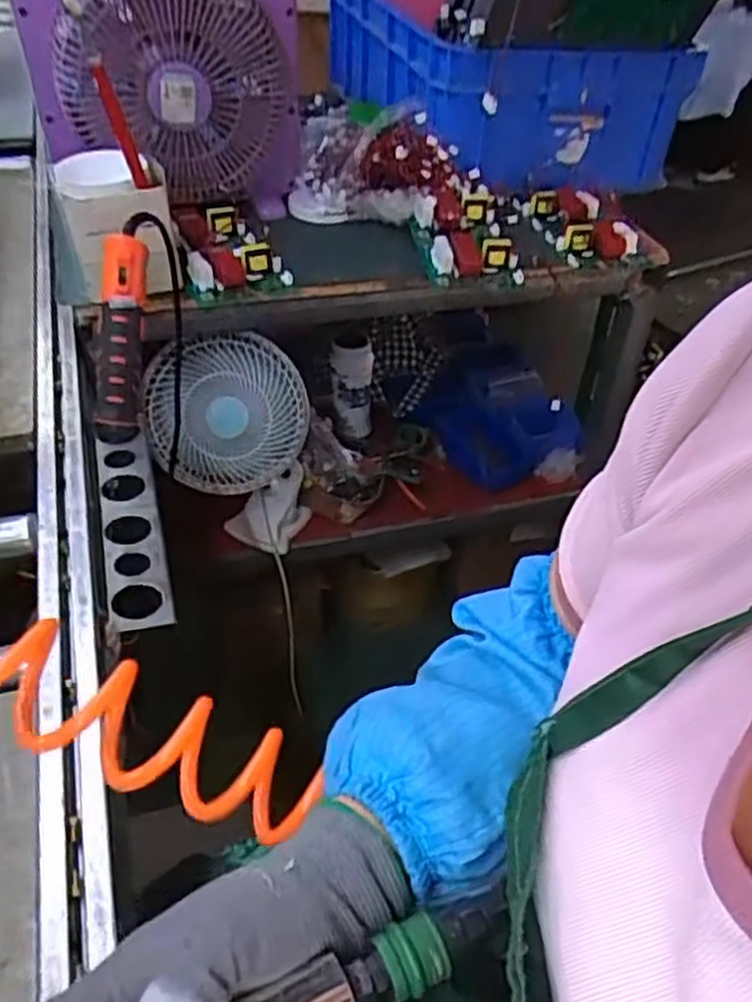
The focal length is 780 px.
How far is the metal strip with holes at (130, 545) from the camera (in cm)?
70.9
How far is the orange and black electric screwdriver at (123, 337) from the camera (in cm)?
77.1
